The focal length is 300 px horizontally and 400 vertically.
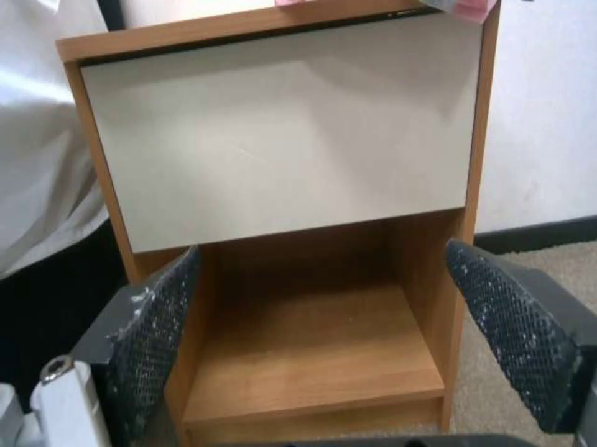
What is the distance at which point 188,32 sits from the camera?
247 millimetres

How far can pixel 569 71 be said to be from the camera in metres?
0.602

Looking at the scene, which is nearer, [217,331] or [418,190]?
[418,190]

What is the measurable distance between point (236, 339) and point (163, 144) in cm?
32.4

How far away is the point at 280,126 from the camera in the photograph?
0.292 metres

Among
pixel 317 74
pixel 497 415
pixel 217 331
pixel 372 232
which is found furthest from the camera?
pixel 372 232

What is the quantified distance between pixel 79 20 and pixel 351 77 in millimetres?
351

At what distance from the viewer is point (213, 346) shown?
1.742 ft

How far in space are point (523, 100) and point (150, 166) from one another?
70.3cm

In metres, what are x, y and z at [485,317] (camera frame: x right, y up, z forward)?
(0.064, -0.023, 0.103)

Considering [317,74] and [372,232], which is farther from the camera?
[372,232]

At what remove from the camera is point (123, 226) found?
12.66 inches

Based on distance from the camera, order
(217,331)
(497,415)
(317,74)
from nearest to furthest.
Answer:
(317,74) → (497,415) → (217,331)

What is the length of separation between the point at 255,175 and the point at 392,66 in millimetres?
151

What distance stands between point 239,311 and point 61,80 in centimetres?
38.6

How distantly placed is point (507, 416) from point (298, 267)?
0.411 meters

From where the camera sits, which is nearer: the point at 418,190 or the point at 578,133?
the point at 418,190

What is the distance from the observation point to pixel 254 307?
1.961 ft

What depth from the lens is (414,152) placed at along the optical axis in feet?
0.999

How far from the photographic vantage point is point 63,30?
0.347 meters

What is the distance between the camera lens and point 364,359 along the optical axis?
47.9 cm

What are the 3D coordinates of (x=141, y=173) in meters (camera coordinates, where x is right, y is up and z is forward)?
(-0.158, 0.040, 0.304)

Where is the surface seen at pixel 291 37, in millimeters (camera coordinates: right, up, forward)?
(-5, 124, 265)
